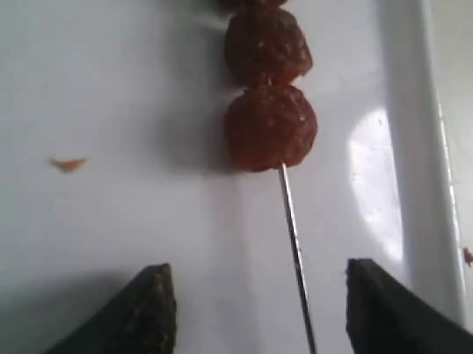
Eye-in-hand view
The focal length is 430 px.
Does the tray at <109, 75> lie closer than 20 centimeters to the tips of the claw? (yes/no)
yes
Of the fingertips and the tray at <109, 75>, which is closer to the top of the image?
the tray at <109, 75>
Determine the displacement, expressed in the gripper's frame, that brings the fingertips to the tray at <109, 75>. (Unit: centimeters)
left by 4.3 centimeters, up by 5.6 centimeters, forward by 2.8 centimeters
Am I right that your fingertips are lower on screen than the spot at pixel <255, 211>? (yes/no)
yes
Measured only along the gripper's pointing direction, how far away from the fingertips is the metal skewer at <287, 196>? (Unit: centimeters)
~3.3 centimeters
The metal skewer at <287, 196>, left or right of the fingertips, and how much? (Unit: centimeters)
right by 1.0 centimeters
